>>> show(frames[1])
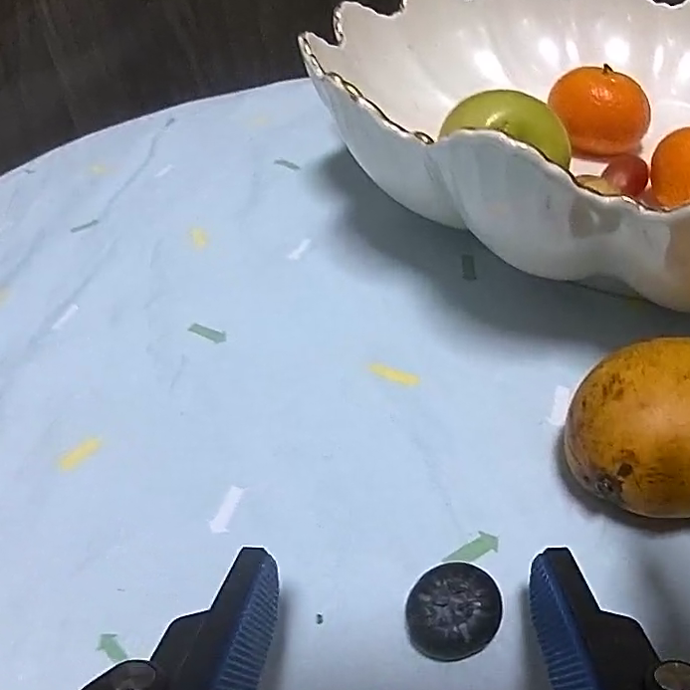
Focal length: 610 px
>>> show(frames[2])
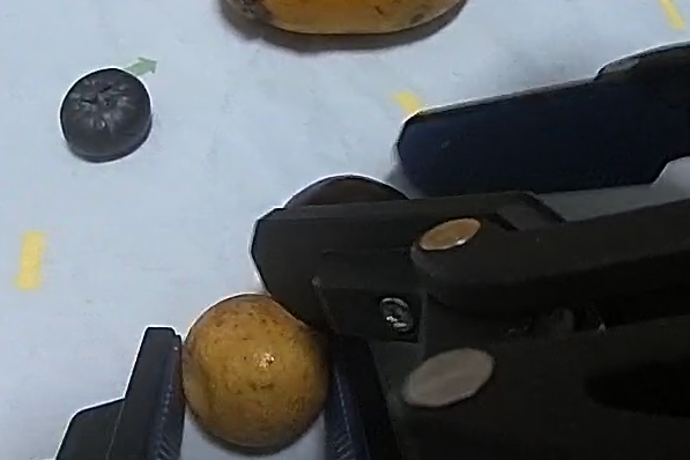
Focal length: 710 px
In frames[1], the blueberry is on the right.
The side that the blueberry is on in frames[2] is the left.
